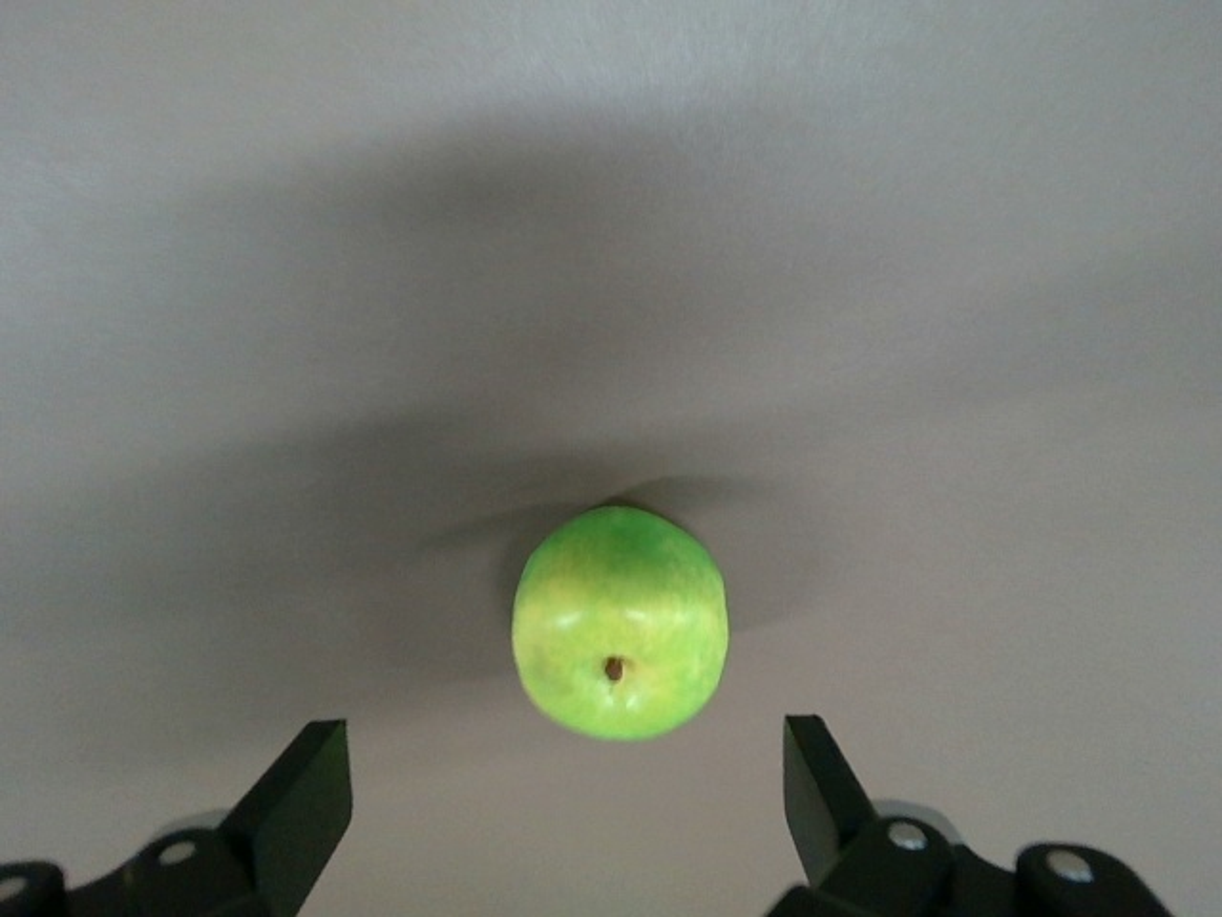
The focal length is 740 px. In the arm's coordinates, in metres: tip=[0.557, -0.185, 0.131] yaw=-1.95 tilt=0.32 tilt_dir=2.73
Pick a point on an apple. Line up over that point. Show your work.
Apple: pixel (621, 625)
Going straight down, the gripper lands at: (587, 464)
Error right in the image: about 0.012 m
Error up in the image: about -0.034 m
Image right, in the arm's axes = (cos(yaw), sin(yaw)) = (cos(-1.95), sin(-1.95)) = (-0.370, -0.929)
Image up, in the arm's axes = (-sin(yaw), cos(yaw)) = (0.929, -0.370)
Move = error right * image right + error up * image up = 0.012 * (-0.370, -0.929) + (-0.034) * (0.929, -0.370) = (-0.036, 0.001) m
Target = tip + move = (0.557, -0.185) + (-0.036, 0.001) = (0.521, -0.184) m
Length of the move = sqrt((-0.036)^2 + 0.001^2) = 0.036 m
Lined up already (within 0.02 m)? 0.036 >= 0.02, so no
